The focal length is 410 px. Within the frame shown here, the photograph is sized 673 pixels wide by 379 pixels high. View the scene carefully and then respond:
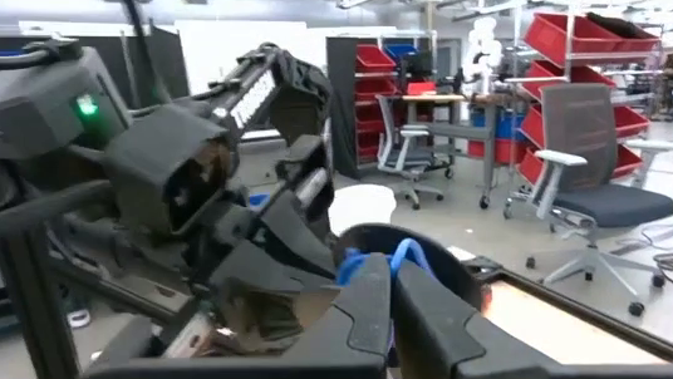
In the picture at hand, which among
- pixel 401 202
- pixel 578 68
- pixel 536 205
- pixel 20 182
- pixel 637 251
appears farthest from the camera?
pixel 401 202

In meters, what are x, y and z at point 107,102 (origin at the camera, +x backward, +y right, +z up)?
(-0.223, -0.123, 0.047)

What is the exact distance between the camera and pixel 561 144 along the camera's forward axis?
210.6 centimetres

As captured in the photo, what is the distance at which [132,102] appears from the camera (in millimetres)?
3955

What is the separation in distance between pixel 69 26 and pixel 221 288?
494.3 cm

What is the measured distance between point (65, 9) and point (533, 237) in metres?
4.962

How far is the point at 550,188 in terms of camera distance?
201.1 centimetres

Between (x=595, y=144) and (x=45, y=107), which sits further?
(x=595, y=144)

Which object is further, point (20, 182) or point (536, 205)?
point (536, 205)

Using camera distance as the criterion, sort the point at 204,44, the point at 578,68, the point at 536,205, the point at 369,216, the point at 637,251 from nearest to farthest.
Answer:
the point at 369,216 < the point at 536,205 < the point at 637,251 < the point at 578,68 < the point at 204,44

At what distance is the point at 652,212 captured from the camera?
71.19 inches

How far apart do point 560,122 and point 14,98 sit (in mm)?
2389

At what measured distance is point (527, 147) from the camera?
10.299 feet

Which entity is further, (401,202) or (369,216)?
(401,202)

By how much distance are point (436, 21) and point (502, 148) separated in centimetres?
286.6

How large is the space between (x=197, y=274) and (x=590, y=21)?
11.407ft

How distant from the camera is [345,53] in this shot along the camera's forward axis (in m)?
4.624

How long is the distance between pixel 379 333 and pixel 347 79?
4.749 m

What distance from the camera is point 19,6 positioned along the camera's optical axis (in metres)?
4.183

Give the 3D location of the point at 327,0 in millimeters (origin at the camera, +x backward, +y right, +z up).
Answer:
(-5320, -115, 2432)

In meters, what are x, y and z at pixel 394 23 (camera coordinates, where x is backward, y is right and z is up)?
(-5.539, 0.797, 2.246)

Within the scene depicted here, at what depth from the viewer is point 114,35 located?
12.600ft

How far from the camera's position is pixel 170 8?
4.738 metres
